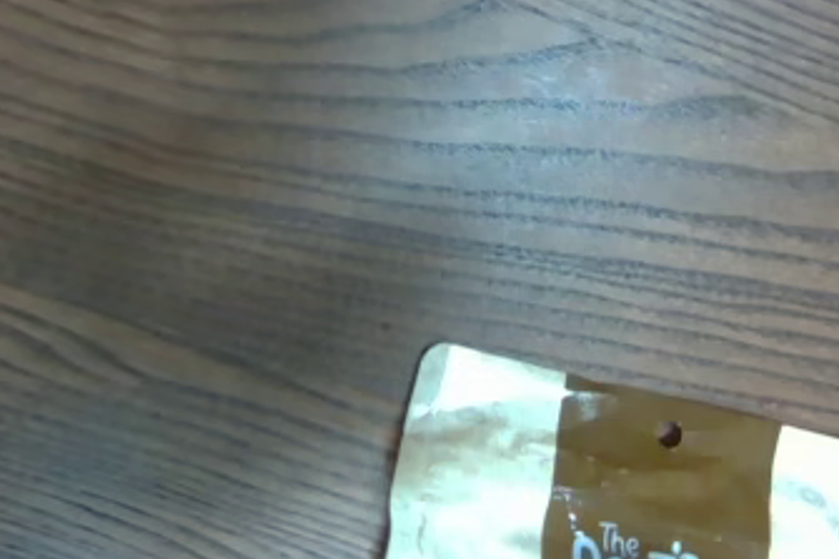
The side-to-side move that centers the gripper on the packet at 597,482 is 5.9 cm to the right.
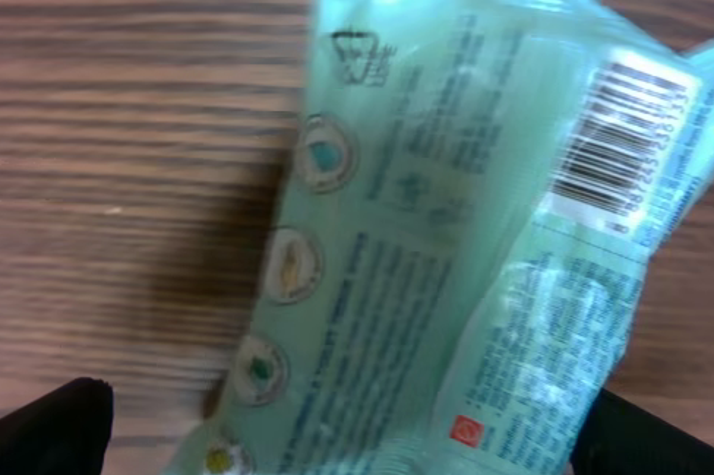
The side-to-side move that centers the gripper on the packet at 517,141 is 3.0 cm to the right.
